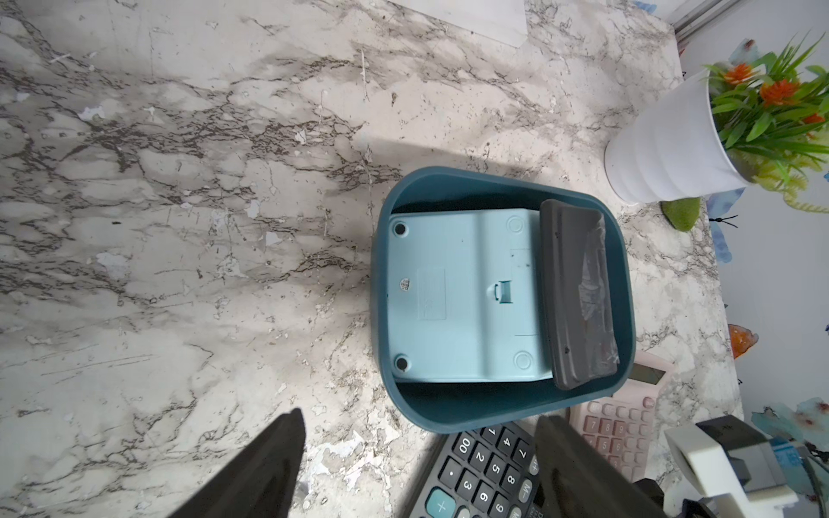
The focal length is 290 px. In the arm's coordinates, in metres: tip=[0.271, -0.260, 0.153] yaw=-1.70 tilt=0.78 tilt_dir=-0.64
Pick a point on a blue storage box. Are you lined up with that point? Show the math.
Blue storage box: pixel (490, 405)
Spot straight below the gripper: (338, 369)
Error right in the image: about 0.100 m
Error up in the image: about -0.023 m
Image right, in the arm's axes = (cos(yaw), sin(yaw)) = (cos(-1.70), sin(-1.70)) = (-0.129, -0.992)
Image up, in the arm's axes = (-sin(yaw), cos(yaw)) = (0.992, -0.129)
Move = error right * image right + error up * image up = 0.100 * (-0.129, -0.992) + (-0.023) * (0.992, -0.129) = (-0.036, -0.096) m
Goal = tip + move = (0.271, -0.260) + (-0.036, -0.096) = (0.235, -0.356) m
Distance to move = sqrt((-0.036)^2 + (-0.096)^2) = 0.103 m
Lined up (within 0.02 m)? 0.103 >= 0.02, so no
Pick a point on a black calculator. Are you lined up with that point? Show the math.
Black calculator: pixel (479, 481)
Spot straight below the gripper: (338, 369)
Error right in the image: about 0.114 m
Error up in the image: about -0.086 m
Image right, in the arm's axes = (cos(yaw), sin(yaw)) = (cos(-1.70), sin(-1.70)) = (-0.129, -0.992)
Image up, in the arm's axes = (-sin(yaw), cos(yaw)) = (0.992, -0.129)
Move = error right * image right + error up * image up = 0.114 * (-0.129, -0.992) + (-0.086) * (0.992, -0.129) = (-0.100, -0.102) m
Goal = tip + move = (0.271, -0.260) + (-0.100, -0.102) = (0.171, -0.362) m
Distance to move = sqrt((-0.100)^2 + (-0.102)^2) = 0.143 m
Lined up (within 0.02 m)? 0.143 >= 0.02, so no
